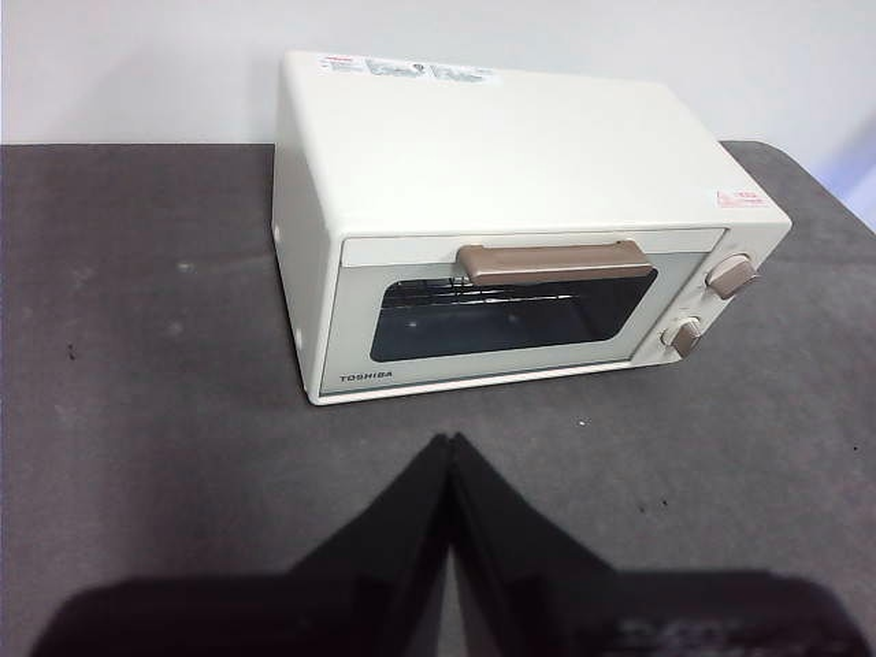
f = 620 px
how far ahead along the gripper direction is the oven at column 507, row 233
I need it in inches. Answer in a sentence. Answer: Along the gripper's pointing direction, the oven at column 507, row 233 lies ahead of the fingertips by 11.1 inches.
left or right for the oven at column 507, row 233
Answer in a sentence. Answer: The oven at column 507, row 233 is positioned to the gripper's right.
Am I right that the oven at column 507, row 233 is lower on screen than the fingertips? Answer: No.
